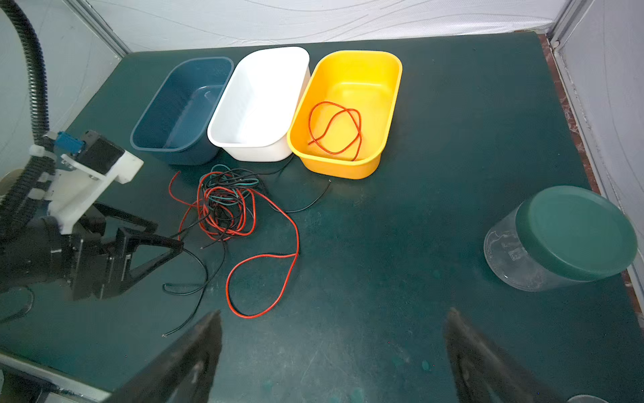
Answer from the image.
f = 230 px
The yellow plastic tub seen at [356, 77] won't move. To reach it, does the green-lidded jar go up or down in the image?
Up

does moving the green-lidded jar to the yellow plastic tub seen at [356, 77] mean bringing it closer to the camera or farther from the camera?
Farther

The yellow plastic tub seen at [356, 77] is the target. Which way does the white tub seen at [251, 119] have to move in the image to reach it, right or left?
Right

which direction in depth does the green-lidded jar travel to get to the white tub seen at [251, 119]: farther from the camera or closer to it?
Farther

Find the yellow plastic tub seen at [356, 77] in the image. Is the green-lidded jar to the right or left of it?
Right

Find the blue tub seen at [168, 133] in the image. Is the green-lidded jar to the right or left of it?
Right

In this photo, would you say the blue tub seen at [168, 133] is down or up from the green-lidded jar?
Up

